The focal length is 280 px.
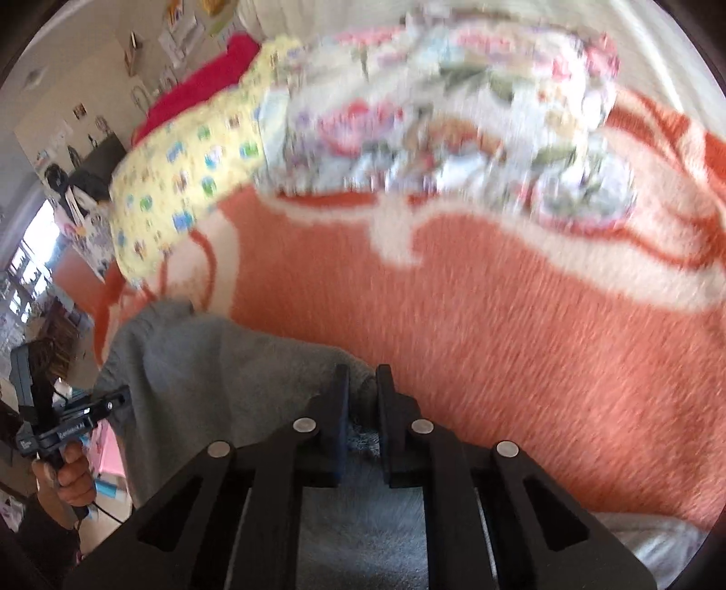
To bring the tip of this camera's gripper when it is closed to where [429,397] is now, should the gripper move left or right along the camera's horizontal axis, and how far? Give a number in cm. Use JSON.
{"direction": "right", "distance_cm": 3.8}

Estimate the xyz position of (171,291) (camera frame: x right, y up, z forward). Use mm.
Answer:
(-281, 12, 349)

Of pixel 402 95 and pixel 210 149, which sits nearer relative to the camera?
pixel 402 95

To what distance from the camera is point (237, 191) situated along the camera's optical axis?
14.25 inches

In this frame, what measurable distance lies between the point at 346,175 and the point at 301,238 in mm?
88

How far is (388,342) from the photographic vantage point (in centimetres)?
17.9

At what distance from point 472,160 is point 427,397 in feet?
0.65

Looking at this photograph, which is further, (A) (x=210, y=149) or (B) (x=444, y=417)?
(A) (x=210, y=149)

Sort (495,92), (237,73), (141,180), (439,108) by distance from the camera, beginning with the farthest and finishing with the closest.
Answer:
(237,73) > (141,180) > (439,108) > (495,92)

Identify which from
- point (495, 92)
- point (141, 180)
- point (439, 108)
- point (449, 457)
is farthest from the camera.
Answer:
point (141, 180)

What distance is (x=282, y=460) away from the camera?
61 mm

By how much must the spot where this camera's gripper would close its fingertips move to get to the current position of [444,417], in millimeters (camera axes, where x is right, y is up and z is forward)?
(46, -30, 13)

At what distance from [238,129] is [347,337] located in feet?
1.11

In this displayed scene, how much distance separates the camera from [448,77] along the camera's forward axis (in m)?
0.19

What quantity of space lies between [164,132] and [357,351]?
0.54m

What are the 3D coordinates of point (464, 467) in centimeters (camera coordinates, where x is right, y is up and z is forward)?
(2.6, -4.2, 5.7)

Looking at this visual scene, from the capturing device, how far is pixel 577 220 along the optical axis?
0.16 metres

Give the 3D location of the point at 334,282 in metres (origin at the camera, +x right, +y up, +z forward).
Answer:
(-0.021, 0.013, 0.223)

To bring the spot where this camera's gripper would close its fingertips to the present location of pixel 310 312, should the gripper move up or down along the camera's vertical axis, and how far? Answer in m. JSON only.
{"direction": "up", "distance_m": 0.026}

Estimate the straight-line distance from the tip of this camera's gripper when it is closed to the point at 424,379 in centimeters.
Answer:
4.7

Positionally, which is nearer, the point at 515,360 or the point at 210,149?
the point at 515,360

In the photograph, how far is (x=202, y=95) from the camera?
1.321 feet

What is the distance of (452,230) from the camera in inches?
7.80

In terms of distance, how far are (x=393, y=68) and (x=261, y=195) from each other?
0.24 m

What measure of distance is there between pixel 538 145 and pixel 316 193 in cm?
23.5

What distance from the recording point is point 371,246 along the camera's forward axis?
0.23m

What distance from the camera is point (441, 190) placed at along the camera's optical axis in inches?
8.62
